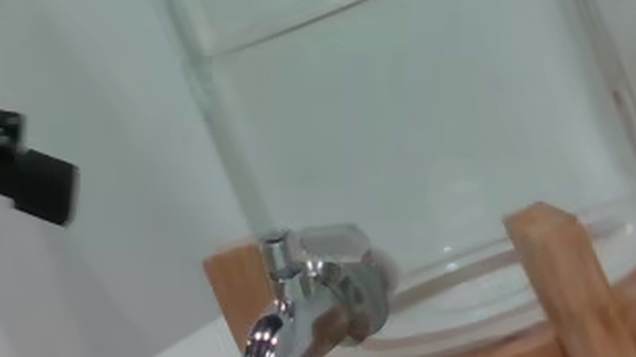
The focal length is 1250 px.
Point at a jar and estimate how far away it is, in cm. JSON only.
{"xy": [407, 75], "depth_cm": 41.5}
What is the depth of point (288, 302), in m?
0.42
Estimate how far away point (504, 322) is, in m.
0.42
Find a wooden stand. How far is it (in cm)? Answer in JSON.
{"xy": [632, 351], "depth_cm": 38.0}
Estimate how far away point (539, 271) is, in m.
0.39
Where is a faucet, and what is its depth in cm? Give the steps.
Pixel: (329, 275)
Edge pixels: (259, 317), (375, 333)
Size in the image = √((375 − 259)² + (333 − 317)²) = 117 px
Real size ≈ 4.1 cm
Depth = focal length × real size / size in the image = 1250 × 4.1 / 117 = 43.8 cm
